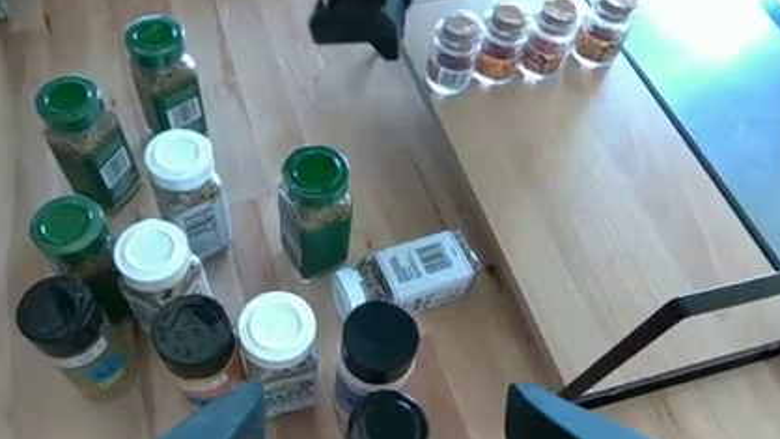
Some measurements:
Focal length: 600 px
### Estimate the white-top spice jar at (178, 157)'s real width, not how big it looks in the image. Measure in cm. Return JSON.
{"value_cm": 4.4}

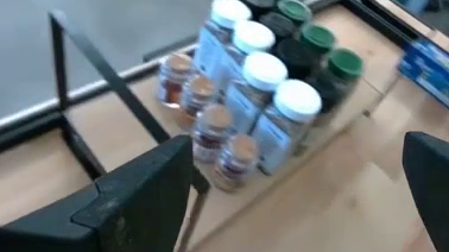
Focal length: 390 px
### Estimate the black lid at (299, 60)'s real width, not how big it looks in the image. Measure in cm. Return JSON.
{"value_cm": 4.9}

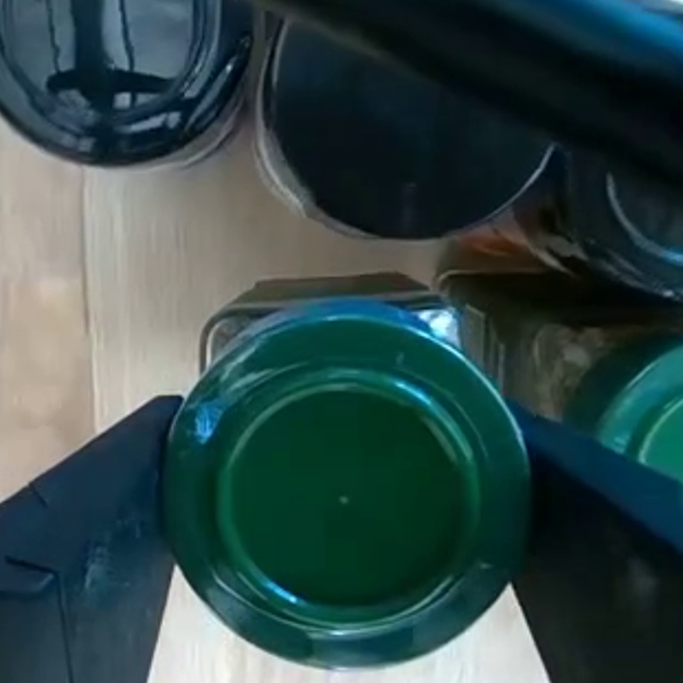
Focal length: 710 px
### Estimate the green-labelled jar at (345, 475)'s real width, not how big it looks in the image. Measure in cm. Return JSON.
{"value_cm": 4.4}

